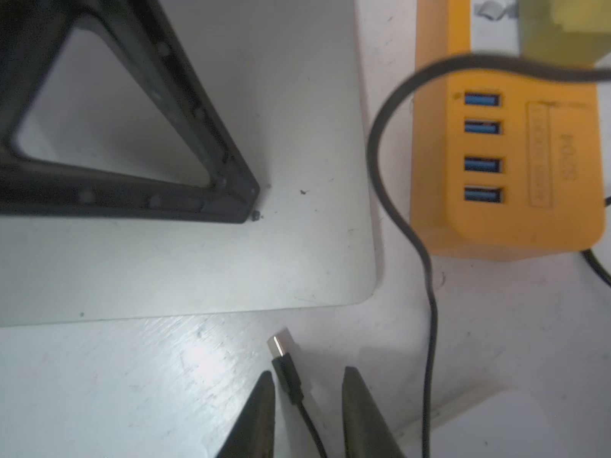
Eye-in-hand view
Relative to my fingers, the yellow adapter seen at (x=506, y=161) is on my right.
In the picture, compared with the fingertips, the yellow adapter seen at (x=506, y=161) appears higher.
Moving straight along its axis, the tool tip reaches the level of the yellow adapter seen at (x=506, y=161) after 1 inch.
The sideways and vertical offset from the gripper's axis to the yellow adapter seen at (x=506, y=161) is 7.3 cm right and 7.1 cm up.
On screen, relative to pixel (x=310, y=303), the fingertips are lower.
